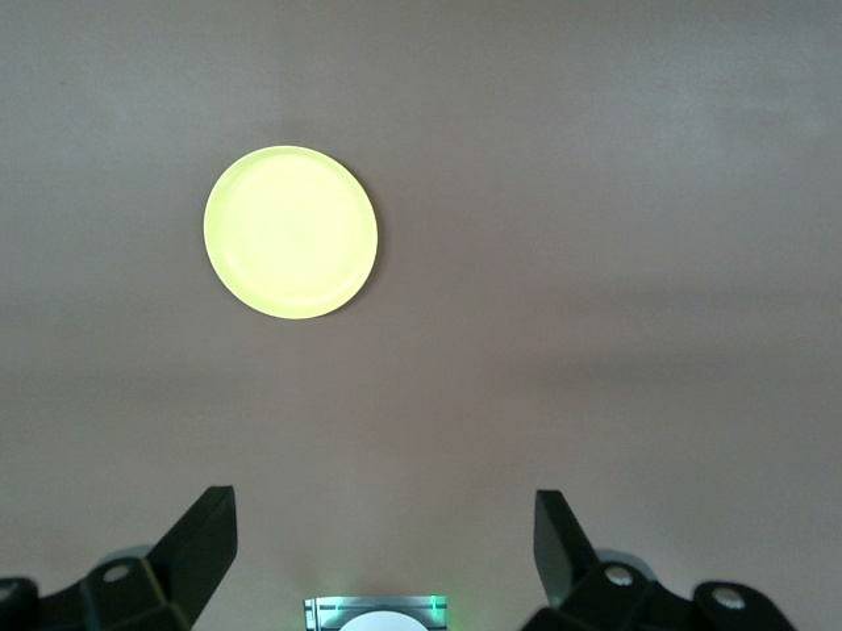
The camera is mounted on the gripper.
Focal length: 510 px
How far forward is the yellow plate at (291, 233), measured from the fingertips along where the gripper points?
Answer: Roughly 41.1 cm ahead of the tips.
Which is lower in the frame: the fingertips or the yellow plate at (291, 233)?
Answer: In the frame, the fingertips appear lower than the yellow plate at (291, 233).
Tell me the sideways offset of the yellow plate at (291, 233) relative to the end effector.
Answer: Best guess: 13.1 cm left.
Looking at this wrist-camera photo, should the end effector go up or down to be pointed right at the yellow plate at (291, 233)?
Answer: Up in the wrist-cam view.
